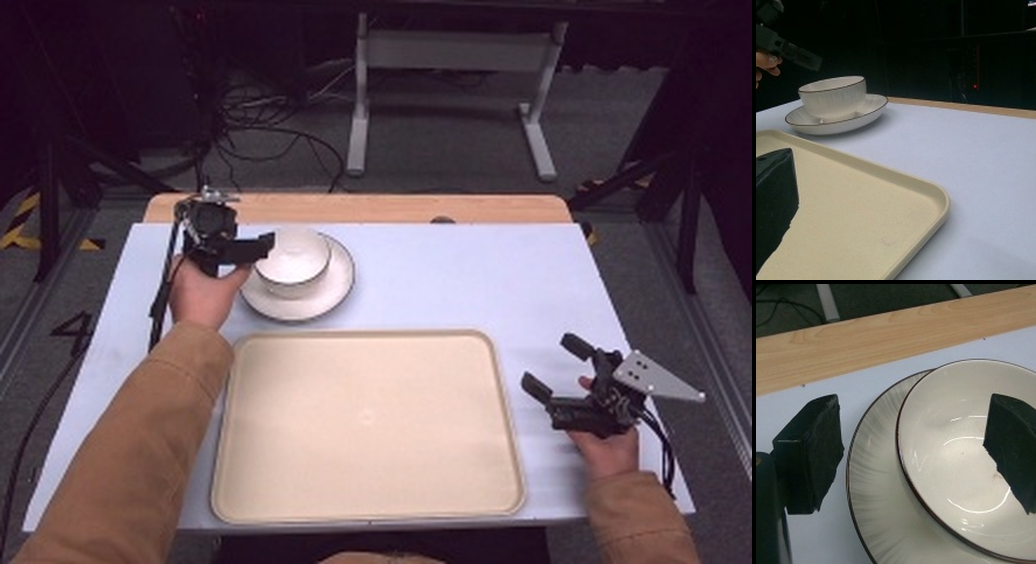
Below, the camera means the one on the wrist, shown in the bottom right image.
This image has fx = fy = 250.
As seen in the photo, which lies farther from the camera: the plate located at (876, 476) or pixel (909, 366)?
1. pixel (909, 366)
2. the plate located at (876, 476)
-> 1
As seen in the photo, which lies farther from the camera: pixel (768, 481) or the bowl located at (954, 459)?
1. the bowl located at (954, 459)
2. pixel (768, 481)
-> 1
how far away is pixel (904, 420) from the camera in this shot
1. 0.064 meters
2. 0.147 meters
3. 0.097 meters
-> 2
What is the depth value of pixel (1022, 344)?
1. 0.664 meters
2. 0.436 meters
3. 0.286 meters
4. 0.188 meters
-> 3
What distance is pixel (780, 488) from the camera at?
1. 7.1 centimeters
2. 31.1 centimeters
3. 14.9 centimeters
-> 1
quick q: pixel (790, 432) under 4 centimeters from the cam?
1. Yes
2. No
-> 2
